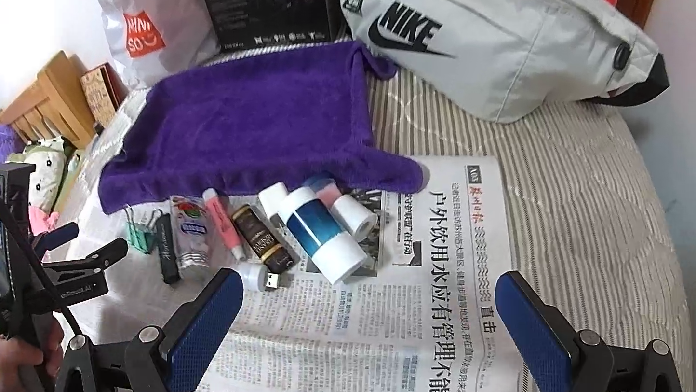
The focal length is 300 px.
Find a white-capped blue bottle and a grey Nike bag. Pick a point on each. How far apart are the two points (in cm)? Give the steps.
White-capped blue bottle: at (338, 255), depth ≈ 21.0 cm
Grey Nike bag: at (506, 33), depth ≈ 23.3 cm
Difference in the image plane ≈ 24.8 cm
Depth difference = 23.3 − 21.0 = 2.3 cm
Total distance = √(difference in the image plane² + depth difference²) = √(24.8² + 2.3²) = 24.9 cm
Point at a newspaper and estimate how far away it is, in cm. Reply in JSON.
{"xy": [386, 377], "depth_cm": 18.0}
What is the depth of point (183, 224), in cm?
23.1
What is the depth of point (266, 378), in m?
0.179
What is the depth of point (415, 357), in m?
0.177
